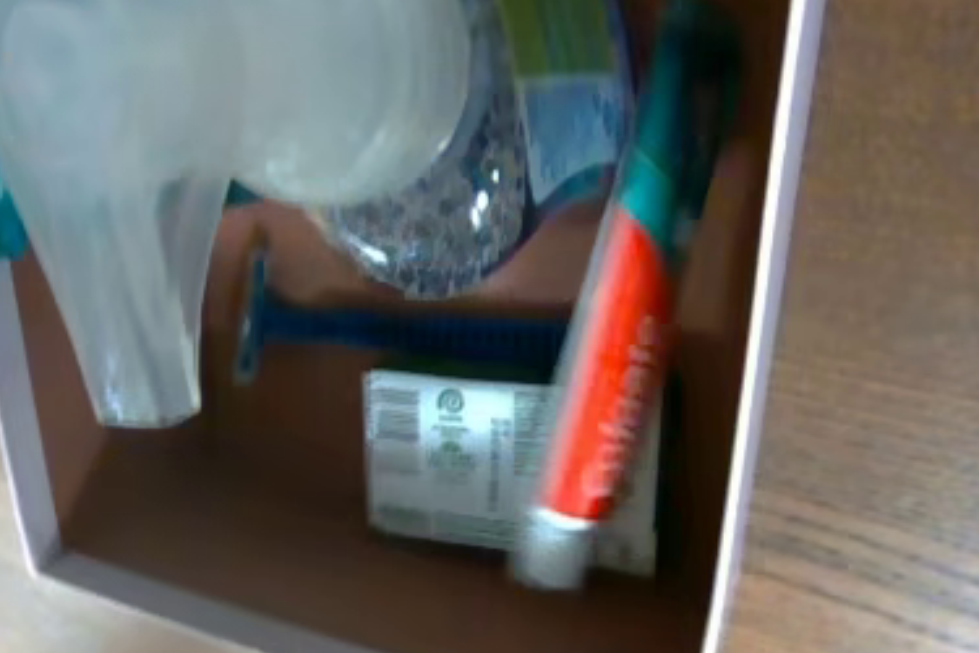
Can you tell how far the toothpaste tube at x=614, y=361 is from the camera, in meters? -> 0.202 meters
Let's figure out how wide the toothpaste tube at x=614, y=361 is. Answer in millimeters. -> 21 millimeters
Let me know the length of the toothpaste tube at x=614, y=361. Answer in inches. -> 6.2 inches
